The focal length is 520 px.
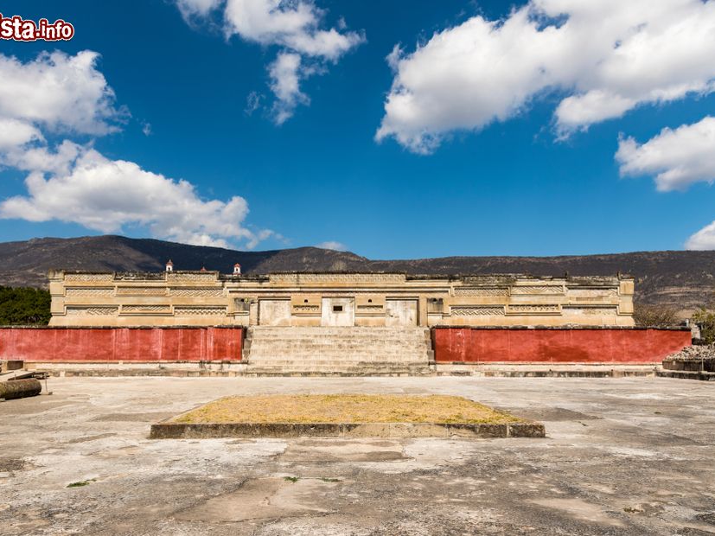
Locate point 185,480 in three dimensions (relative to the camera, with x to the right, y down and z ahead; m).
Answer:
(-1.80, 2.22, 5.36)

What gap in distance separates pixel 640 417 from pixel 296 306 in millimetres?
20698

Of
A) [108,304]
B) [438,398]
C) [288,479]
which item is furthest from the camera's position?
[108,304]

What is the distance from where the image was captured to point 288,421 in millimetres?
7843

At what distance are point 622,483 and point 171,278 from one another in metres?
26.3

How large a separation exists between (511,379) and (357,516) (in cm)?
1571

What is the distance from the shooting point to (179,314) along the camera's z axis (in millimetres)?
28087

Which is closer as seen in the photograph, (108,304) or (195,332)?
(195,332)

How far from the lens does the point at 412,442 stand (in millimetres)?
7402

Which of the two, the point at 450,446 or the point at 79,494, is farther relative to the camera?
the point at 450,446

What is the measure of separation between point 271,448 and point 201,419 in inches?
64.8

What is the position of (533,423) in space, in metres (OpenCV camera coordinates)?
(2.61, 2.31, 7.90)

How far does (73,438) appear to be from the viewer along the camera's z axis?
24.7 ft

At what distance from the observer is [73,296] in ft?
90.5

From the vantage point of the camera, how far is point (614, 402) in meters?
12.1

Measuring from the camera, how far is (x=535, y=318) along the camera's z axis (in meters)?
28.6

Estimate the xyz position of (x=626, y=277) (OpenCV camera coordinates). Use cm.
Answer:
(1435, 50, 2881)

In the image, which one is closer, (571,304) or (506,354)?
(506,354)

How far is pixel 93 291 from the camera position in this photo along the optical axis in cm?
2776

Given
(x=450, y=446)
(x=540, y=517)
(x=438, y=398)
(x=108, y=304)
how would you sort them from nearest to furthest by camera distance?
(x=540, y=517) < (x=450, y=446) < (x=438, y=398) < (x=108, y=304)

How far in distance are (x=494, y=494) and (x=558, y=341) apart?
18.5 meters

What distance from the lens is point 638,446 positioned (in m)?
7.21

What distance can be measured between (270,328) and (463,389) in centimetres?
1206
